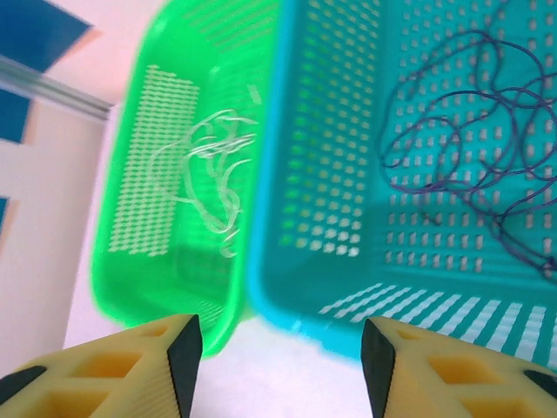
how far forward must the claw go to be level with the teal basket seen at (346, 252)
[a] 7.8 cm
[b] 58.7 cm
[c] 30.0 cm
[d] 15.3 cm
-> d
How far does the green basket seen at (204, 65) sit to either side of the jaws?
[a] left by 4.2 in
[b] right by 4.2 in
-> a
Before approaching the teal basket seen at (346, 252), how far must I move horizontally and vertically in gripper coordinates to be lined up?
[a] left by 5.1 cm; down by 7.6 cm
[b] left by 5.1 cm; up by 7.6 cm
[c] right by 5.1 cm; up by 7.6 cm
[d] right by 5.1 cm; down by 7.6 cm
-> d
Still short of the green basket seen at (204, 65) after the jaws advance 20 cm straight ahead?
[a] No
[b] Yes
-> b
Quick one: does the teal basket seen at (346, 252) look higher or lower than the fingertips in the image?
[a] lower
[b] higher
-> b
